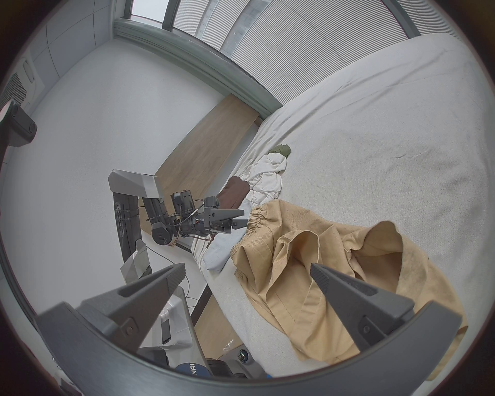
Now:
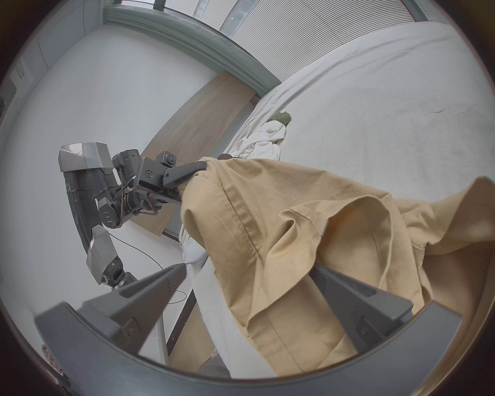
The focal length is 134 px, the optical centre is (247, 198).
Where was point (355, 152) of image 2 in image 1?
[333, 189]
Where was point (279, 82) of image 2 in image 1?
[281, 105]
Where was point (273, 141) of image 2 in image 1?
[276, 172]
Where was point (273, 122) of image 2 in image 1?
[276, 154]
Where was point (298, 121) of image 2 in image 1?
[296, 155]
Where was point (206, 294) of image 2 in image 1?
[225, 292]
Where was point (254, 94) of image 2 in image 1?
[258, 116]
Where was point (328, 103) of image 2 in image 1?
[319, 142]
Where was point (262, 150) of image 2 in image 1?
[268, 180]
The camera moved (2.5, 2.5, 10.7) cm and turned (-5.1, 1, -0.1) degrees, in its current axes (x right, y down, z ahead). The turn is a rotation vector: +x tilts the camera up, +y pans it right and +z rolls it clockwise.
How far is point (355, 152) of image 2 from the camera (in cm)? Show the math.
Match in image 1: (333, 189)
Lens distortion: too large to triangulate
Estimated depth ≈ 15.8 cm
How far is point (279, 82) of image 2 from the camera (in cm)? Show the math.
Match in image 1: (281, 105)
Lens distortion: too large to triangulate
Estimated depth ≈ 93.4 cm
